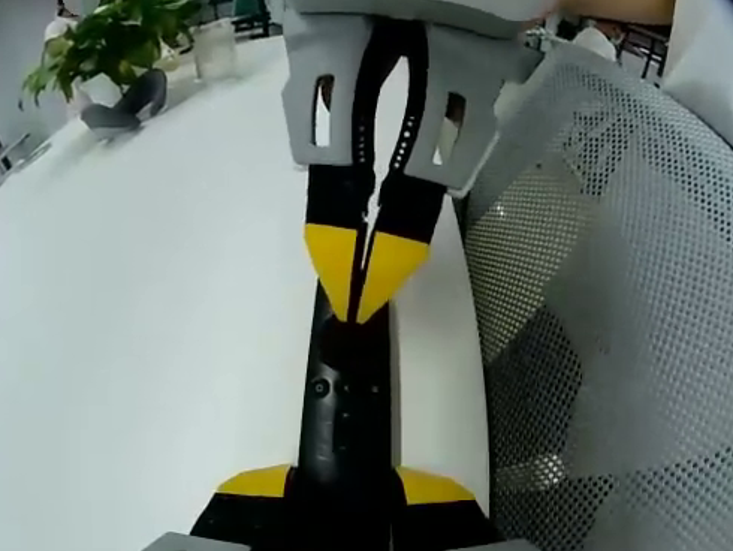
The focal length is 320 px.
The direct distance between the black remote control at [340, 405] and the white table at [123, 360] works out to 0.142 metres.
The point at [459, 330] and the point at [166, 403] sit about 0.170 metres from each other.
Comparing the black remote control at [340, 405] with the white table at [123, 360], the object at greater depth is the white table.
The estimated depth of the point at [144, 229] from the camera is 0.219 metres.
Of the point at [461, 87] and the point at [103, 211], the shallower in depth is the point at [461, 87].
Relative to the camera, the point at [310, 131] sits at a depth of 0.113 metres.
